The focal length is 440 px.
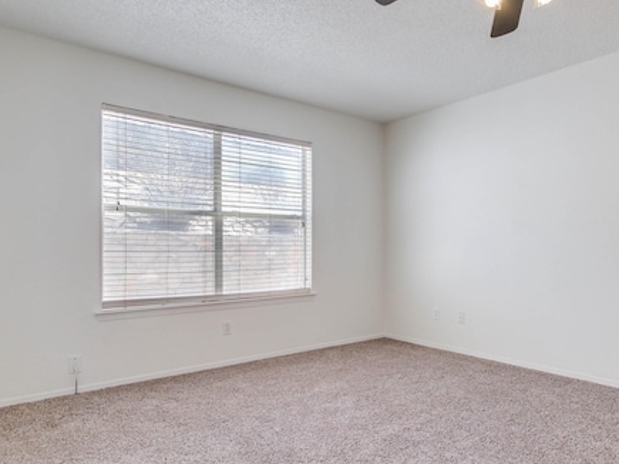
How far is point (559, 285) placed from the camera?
3.39 metres

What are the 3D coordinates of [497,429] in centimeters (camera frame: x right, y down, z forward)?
(108, 113, 238)

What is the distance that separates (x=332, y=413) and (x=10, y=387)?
83.2 inches

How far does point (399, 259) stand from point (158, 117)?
278cm

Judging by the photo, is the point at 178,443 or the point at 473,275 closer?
the point at 178,443

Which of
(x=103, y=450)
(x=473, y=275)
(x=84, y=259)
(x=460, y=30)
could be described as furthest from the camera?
(x=473, y=275)

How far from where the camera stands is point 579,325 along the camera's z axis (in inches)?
128

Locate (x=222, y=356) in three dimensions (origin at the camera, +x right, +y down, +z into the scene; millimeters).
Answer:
(-741, 1092, 3917)

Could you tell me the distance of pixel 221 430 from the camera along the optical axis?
8.35ft

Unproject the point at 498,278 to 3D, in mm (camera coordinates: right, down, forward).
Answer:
(1747, 427, 3864)

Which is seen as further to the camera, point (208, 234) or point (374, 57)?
point (208, 234)

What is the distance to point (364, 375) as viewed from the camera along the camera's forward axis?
139 inches

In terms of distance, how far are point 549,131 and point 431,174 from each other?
1274 mm

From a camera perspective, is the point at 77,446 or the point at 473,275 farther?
the point at 473,275

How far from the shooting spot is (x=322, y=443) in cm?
231

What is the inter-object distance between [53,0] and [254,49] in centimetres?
119

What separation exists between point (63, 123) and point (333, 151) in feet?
7.90

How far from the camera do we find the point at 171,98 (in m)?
3.75

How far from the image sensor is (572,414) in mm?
2524

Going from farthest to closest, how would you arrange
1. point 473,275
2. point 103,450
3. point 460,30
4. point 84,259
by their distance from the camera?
1. point 473,275
2. point 84,259
3. point 460,30
4. point 103,450

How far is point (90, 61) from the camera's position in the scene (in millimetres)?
3428

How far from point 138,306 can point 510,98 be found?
3.58 meters

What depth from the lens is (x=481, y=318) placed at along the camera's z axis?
13.1 ft
